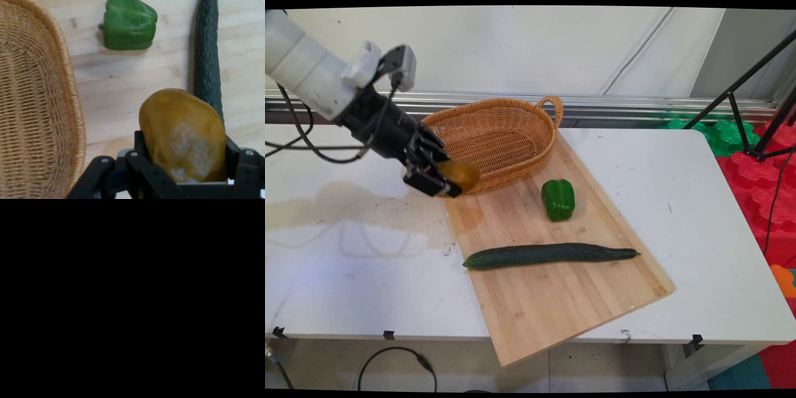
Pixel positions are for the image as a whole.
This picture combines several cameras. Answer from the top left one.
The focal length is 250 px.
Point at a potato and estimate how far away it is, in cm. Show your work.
Pixel: (182, 135)
Edges: (143, 136), (225, 133)
Size in the image = sqrt((225 - 143)^2 + (136 - 133)^2) = 82 px
Real size ≈ 5.0 cm
Distance = focal length * real size / size in the image = 250 * 5.0 / 82 = 15.2 cm
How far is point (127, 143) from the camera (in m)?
0.361
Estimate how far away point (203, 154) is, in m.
0.142
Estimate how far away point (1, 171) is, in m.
0.329
